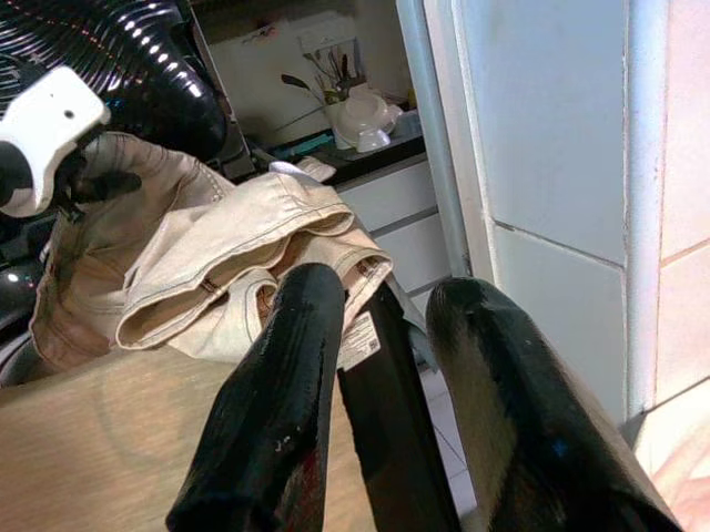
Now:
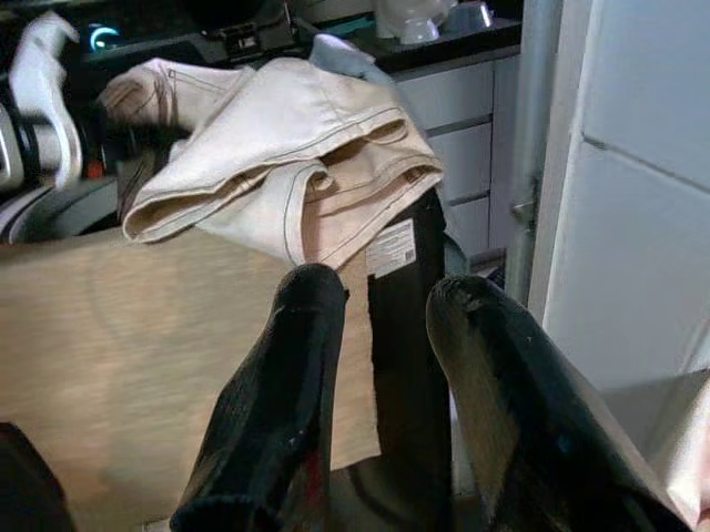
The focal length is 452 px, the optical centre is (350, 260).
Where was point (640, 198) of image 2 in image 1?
[548, 267]
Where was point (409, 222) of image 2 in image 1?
[367, 314]
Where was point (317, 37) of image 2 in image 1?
[272, 164]
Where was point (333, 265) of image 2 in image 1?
hidden
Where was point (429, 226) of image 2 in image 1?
[387, 315]
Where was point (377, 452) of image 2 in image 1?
out of view
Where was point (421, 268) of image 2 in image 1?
[387, 355]
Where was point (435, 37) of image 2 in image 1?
[387, 142]
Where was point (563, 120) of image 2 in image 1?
[475, 209]
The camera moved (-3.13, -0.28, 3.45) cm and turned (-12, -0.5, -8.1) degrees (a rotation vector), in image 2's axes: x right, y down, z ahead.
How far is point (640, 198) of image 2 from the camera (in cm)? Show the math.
Match in image 1: (548, 267)
Lens distortion: small
With the camera's turn undone = (548, 267) rotated by (12, 0.5, 8.1) degrees = (559, 200)
Shift in x = 559 - 640 = -81 px
Pixels from centre = 559 - 350 = 209 px
Depth = (focal length * move right - pixels from centre * move ahead) / shift = (452 * (-3.13) - 209 * 3.45) / (-81) = (-1414.76 - 721.05) / (-81) = -2135.81 / (-81) = 26.4 cm
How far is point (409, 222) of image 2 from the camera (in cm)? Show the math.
Match in image 1: (367, 314)
Lens distortion: small
With the camera's turn undone = (367, 314) rotated by (12, 0.5, 8.1) degrees = (370, 221)
Shift in x = 370 - 409 = -39 px
Pixels from centre = 370 - 350 = 20 px
Depth = (focal length * move right - pixels from centre * move ahead) / shift = (452 * (-3.13) - 20 * 3.45) / (-39) = (-1414.76 - 69) / (-39) = -1483.76 / (-39) = 38.0 cm
